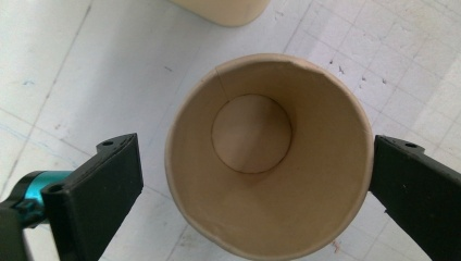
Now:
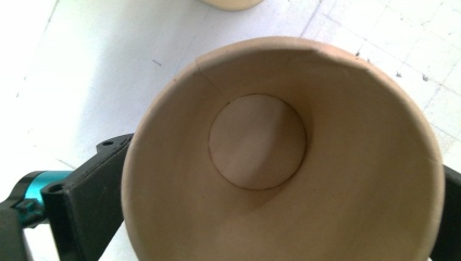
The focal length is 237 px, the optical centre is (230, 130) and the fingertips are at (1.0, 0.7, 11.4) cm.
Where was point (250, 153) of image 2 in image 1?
[246, 142]
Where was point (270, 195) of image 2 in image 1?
[262, 176]
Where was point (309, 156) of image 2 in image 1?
[293, 144]
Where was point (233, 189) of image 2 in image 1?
[232, 173]
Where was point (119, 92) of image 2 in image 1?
[135, 94]
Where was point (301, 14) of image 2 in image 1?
[286, 30]
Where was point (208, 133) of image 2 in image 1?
[211, 126]
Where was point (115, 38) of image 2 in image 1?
[133, 48]
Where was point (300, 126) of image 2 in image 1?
[286, 120]
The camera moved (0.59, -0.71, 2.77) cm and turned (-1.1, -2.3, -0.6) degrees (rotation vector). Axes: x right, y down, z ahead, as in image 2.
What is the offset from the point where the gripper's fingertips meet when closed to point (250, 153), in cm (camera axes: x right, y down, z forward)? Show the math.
In image 1: (246, 142)
Lens distortion: small
Corrected for the turn = (246, 142) rotated by (1.1, 2.3, 0.6) degrees = (255, 138)
Parallax in y = 138 - 153 = -15 px
Pixels from centre = 138 - 130 = 8 px
Depth = (focal length * move down - pixels from centre * move ahead) / parallax = (237 * (-0.71) - 8 * 2.77) / (-15) = (-168.27 - 22.16) / (-15) = -190.43 / (-15) = 12.7 cm
Right of the camera = (x - centre x) * depth / focal length = (250 - 230) * 12.7 / 237 = 1.1 cm
Down from the camera = (y - centre y) * depth / focal length = (153 - 130) * 12.7 / 237 = 1.2 cm
Offset = (right, down, depth) - fingertips = (1.1, 1.2, 12.7) - (1.0, 0.7, 11.4) = (0.1, 0.5, 1.3) cm
If I closed now, would that point be between the fingertips? maybe
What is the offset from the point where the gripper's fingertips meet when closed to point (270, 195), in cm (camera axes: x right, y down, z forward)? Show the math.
In image 1: (262, 176)
Lens distortion: small
Corrected for the turn = (262, 176) rotated by (1.1, 2.3, 0.6) degrees = (271, 172)
Parallax in y = 172 - 195 = -23 px
Pixels from centre = 172 - 130 = 42 px
Depth = (focal length * move down - pixels from centre * move ahead) / parallax = (237 * (-0.71) - 42 * 2.77) / (-23) = (-168.27 - 116.34) / (-23) = -284.61 / (-23) = 12.4 cm
Right of the camera = (x - centre x) * depth / focal length = (270 - 230) * 12.4 / 237 = 2.1 cm
Down from the camera = (y - centre y) * depth / focal length = (195 - 130) * 12.4 / 237 = 3.4 cm
Offset = (right, down, depth) - fingertips = (2.1, 3.4, 12.4) - (1.0, 0.7, 11.4) = (1.1, 2.7, 1.0) cm
If I closed now, would that point be between the fingertips? no
